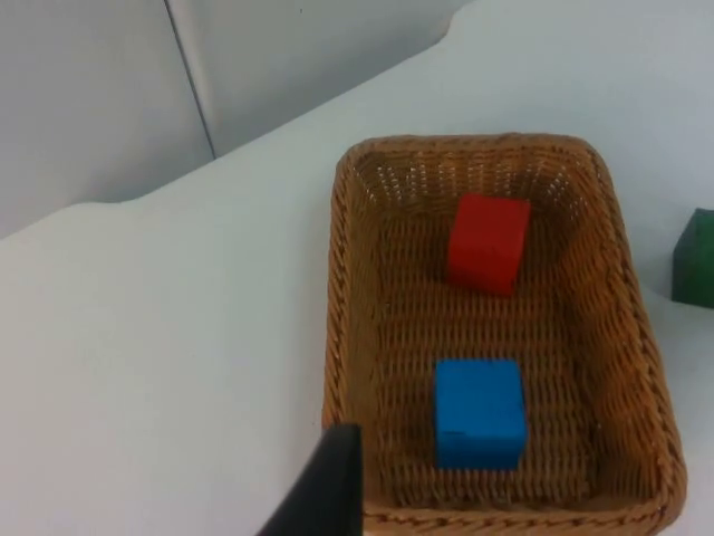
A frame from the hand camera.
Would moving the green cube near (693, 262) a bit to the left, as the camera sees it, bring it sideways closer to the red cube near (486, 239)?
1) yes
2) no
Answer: 1)
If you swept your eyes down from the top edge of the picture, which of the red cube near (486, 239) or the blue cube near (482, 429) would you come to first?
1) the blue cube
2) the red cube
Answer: 2)
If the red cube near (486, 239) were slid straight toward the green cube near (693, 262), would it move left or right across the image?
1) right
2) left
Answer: 1)
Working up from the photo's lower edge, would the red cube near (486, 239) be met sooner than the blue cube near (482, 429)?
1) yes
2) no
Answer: 2)
